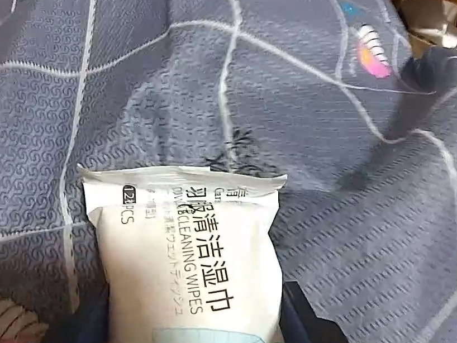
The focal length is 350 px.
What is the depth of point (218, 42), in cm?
17.8
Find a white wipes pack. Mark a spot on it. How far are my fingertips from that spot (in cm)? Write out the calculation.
Where the fingertips would meet: at (196, 291), depth ~ 12.9 cm
White wipes pack: at (196, 285), depth ~ 10.8 cm
Forward = object depth - fingertip depth = 10.8 - 12.9 = -2.1 cm
Right of the fingertips ~ 0.0 cm
Down from the fingertips ~ -0.8 cm
Total distance = sqrt(forward**2 + right**2 + down**2) = sqrt((-2.1)**2 + 0.0**2 + (-0.8)**2) = 2.2 cm
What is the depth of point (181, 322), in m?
0.103
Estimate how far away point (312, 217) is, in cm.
14.1
